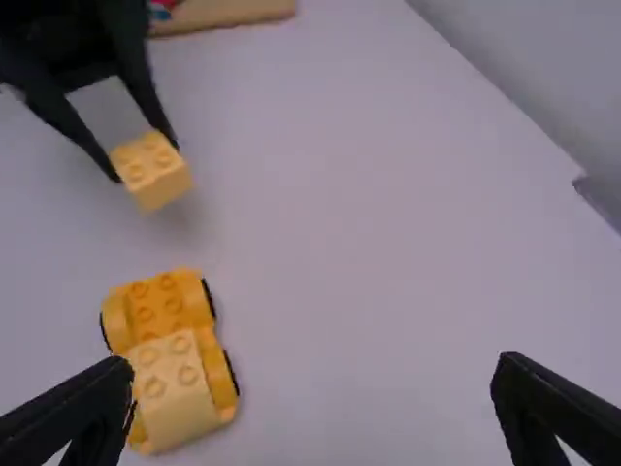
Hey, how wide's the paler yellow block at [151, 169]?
My estimate is 3.3 centimetres.

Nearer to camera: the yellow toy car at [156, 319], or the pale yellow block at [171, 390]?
Pretty sure it's the pale yellow block.

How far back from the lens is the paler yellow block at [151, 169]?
20.4 centimetres.

